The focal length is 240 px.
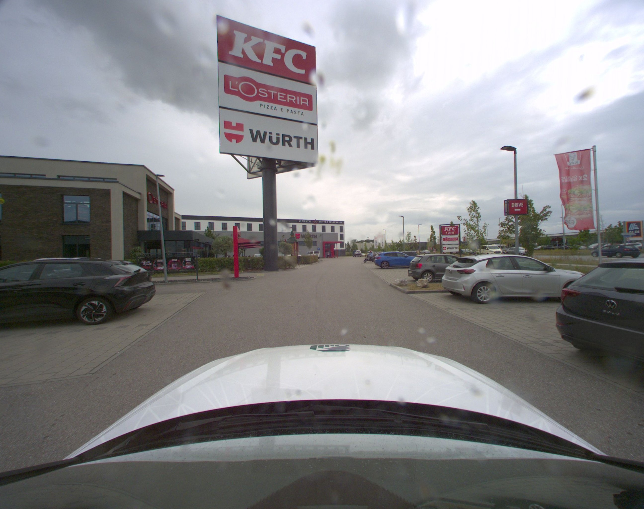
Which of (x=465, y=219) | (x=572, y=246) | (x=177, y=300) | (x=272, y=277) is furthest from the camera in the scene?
(x=572, y=246)

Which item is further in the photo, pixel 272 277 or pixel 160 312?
pixel 272 277

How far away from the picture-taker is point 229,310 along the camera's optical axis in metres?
6.76

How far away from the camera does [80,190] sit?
689 inches

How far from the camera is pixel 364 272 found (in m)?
18.3

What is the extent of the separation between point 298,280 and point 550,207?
15.5 m

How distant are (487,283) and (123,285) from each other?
9.94m

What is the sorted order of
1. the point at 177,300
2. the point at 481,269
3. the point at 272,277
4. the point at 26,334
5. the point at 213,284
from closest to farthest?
the point at 26,334 < the point at 481,269 < the point at 177,300 < the point at 213,284 < the point at 272,277

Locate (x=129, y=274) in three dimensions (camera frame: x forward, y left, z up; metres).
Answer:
(5.98, 4.88, -0.53)

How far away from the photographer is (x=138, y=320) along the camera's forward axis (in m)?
5.78

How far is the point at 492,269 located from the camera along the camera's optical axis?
23.5ft

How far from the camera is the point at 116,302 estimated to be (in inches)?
225

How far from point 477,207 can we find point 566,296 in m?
20.3

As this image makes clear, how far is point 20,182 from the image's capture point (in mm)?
16593

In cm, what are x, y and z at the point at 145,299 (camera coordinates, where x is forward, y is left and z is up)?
(651, 488, -124)

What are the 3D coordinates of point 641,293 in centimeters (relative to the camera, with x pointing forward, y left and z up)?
(260, -340, -43)

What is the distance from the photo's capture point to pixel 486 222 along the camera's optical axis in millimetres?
20216

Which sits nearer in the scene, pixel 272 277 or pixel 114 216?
pixel 272 277

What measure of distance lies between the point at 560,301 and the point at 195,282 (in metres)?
14.6

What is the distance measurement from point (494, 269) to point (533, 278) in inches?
42.5

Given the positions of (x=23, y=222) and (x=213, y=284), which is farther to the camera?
(x=23, y=222)

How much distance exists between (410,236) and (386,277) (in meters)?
35.3

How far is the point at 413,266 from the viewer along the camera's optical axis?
41.1ft
